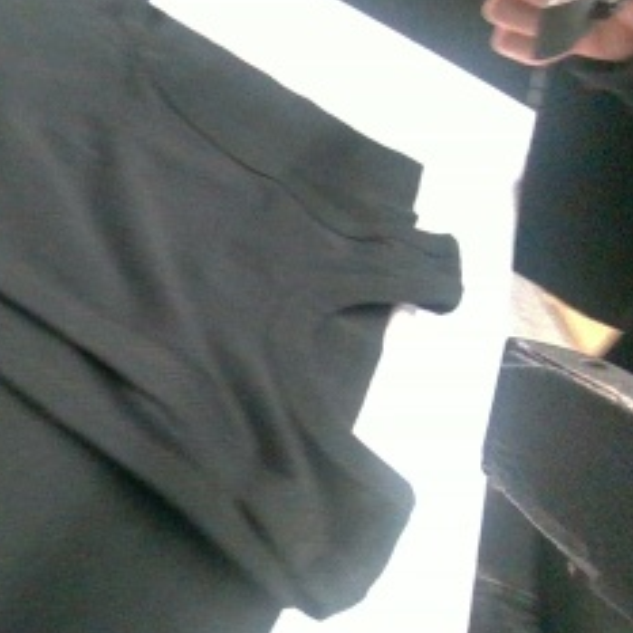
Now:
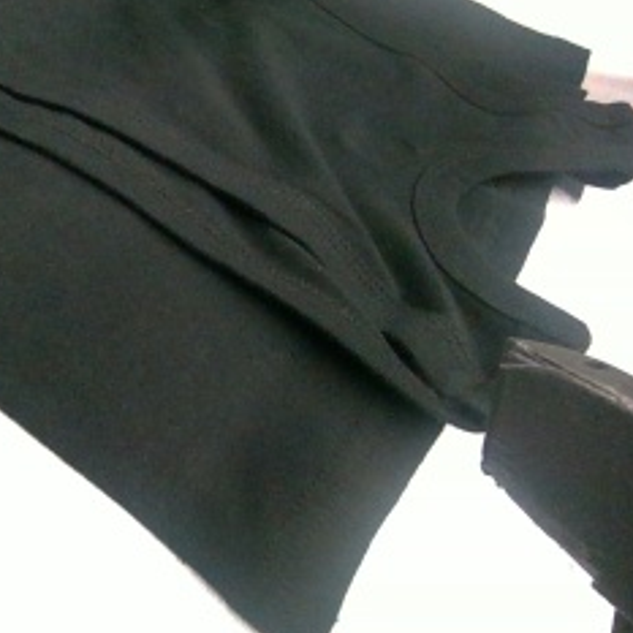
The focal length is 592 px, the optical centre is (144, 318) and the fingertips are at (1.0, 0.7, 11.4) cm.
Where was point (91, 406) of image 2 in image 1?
out of view
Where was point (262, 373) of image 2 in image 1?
[109, 552]
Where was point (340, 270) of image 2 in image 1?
[196, 432]
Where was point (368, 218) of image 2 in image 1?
[225, 364]
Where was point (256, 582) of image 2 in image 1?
out of view
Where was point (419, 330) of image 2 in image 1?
[271, 497]
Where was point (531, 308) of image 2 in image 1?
[368, 467]
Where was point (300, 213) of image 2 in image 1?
[158, 366]
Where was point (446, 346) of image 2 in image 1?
[295, 515]
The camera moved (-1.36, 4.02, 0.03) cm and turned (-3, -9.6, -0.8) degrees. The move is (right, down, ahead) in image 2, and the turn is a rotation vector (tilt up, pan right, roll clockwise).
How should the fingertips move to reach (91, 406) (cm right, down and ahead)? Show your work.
Same point in image 1: out of view, so can't triangulate
Estimated depth ≈ 14.5 cm
Right of the camera = (x - centre x) * depth / focal length = (91 - 144) * 14.5 / 592 = -1.3 cm
Down from the camera = (y - centre y) * depth / focal length = (406 - 318) * 14.5 / 592 = 2.2 cm
Offset = (right, down, depth) - fingertips = (-1.3, 2.2, 14.5) - (1.0, 0.7, 11.4) = (-2.3, 1.5, 3.1) cm
If I closed now, would that point be between the fingertips? no
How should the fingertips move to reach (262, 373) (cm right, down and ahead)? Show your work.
Same point in image 1: (109, 552)
Lens distortion: small
Without the rotation = (109, 552) rotated by (3, 9.6, 0.8) degrees = (205, 518)
Parallax in y = 518 - 373 = 145 px
Pixels from centre = 518 - 318 = 200 px
Depth = (focal length * move down - pixels from centre * move ahead) / parallax = (592 * 4.02 - 200 * 0.03) / 145 = (2379.84 - 6) / 145 = 2373.84 / 145 = 16.4 cm
Right of the camera = (x - centre x) * depth / focal length = (262 - 144) * 16.4 / 592 = 3.3 cm
Down from the camera = (y - centre y) * depth / focal length = (373 - 318) * 16.4 / 592 = 1.5 cm
Offset = (right, down, depth) - fingertips = (3.3, 1.5, 16.4) - (1.0, 0.7, 11.4) = (2.3, 0.8, 5.0) cm
If I closed now, would that point be between the fingertips? no
